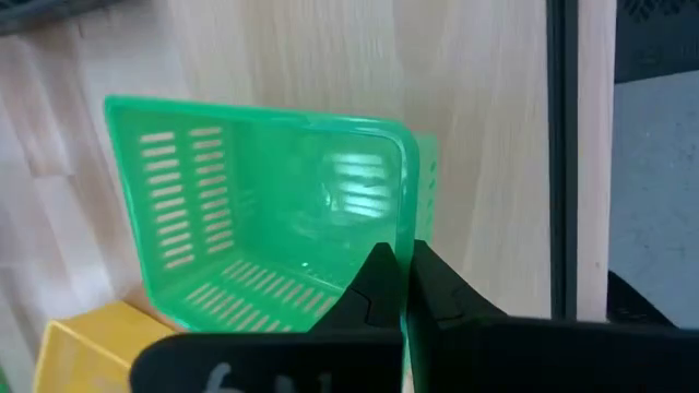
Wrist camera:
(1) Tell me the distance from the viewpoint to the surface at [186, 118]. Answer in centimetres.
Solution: 16.8 cm
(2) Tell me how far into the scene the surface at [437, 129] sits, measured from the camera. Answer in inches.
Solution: 7.6 in
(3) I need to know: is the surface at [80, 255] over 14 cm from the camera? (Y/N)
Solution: Y
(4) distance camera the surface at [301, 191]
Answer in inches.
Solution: 7.1 in
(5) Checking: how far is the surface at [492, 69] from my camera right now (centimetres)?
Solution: 18.0 cm
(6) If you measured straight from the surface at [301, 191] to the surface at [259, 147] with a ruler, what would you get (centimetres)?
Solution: 3.2 cm
